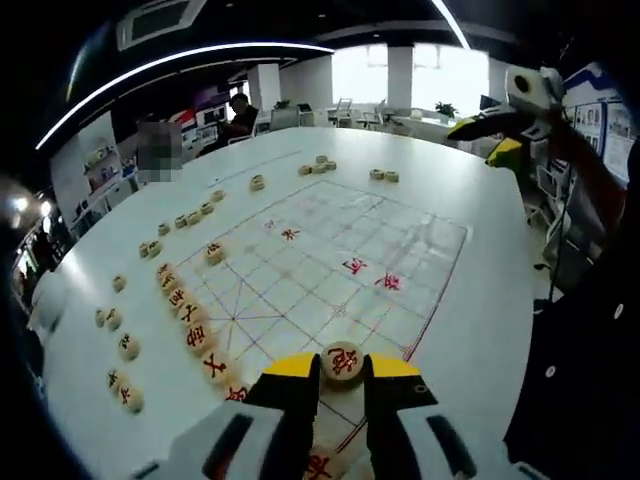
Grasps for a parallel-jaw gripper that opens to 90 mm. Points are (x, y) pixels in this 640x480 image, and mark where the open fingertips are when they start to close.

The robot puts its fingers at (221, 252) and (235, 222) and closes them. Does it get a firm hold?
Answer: No

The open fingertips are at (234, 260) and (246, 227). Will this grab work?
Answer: No

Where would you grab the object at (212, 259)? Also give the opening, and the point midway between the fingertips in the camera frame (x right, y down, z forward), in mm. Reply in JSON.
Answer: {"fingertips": [[199, 265], [232, 246]], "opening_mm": 45, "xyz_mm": [-132, -3, 206]}

